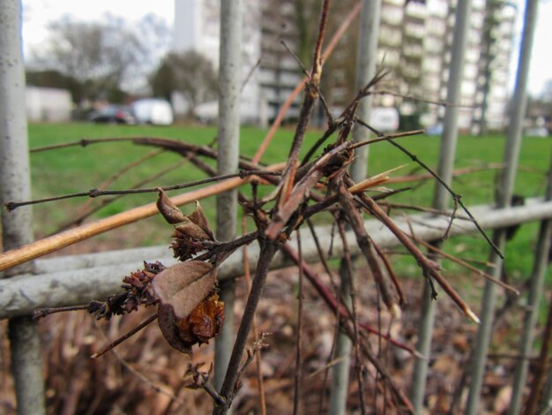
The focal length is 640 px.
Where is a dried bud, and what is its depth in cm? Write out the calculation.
Position in the image: (130, 293)
Edges: (96, 318), (165, 267)
Size in pixels = sqrt((165 - 96)^2 + (318 - 267)^2) = 86 px
Physical size ≈ 3.8 cm
Distance = focal length * physical size / size in pixels = 640 * 3.8 / 86 = 28.3 cm
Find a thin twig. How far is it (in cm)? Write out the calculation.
Position in the image: (135, 192)
Edges: (5, 205), (280, 173)
Size in pixels = sqrt((280 - 5)^2 + (205 - 173)^2) = 277 px
Physical size ≈ 14.4 cm
Distance = focal length * physical size / size in pixels = 640 * 14.4 / 277 = 33.3 cm
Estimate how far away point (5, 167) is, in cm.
36.8
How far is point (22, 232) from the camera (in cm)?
37.8
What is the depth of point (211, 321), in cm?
27.1
